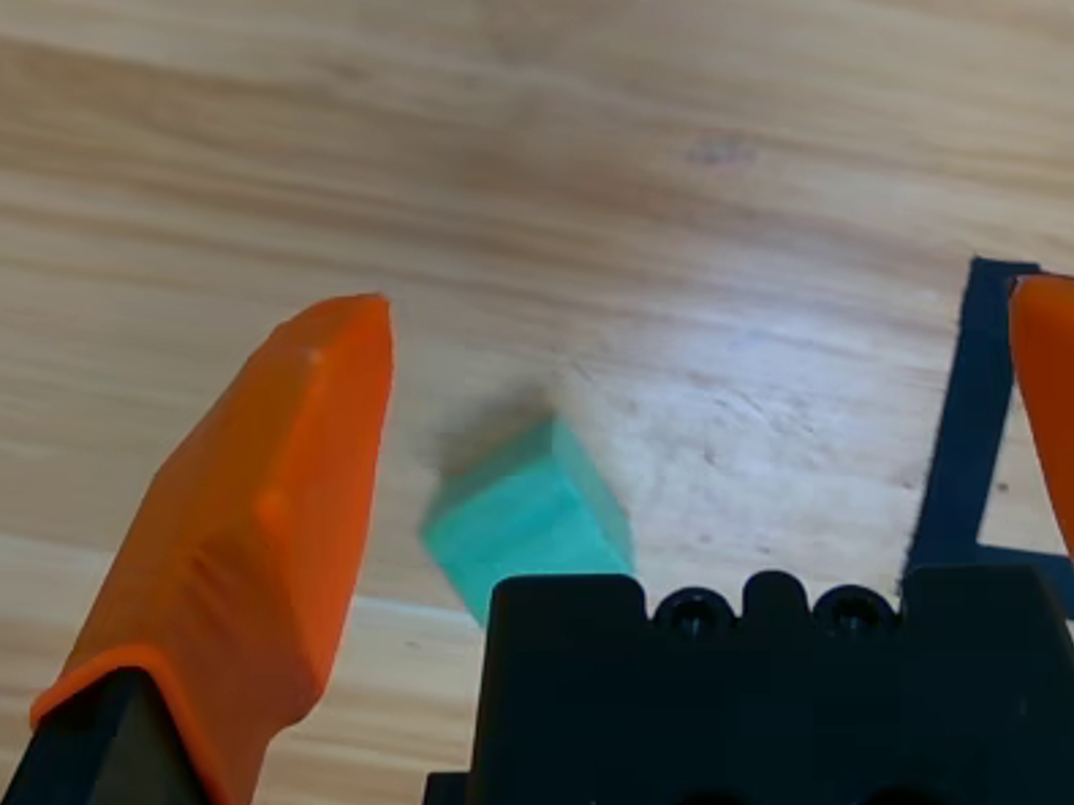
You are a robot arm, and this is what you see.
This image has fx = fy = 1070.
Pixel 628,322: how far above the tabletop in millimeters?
0 millimetres.
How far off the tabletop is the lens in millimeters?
299 millimetres.
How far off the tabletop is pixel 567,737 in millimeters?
233 millimetres.
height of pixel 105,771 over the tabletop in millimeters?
231 millimetres.
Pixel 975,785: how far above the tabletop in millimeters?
239 millimetres.
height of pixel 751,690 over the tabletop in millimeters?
231 millimetres.
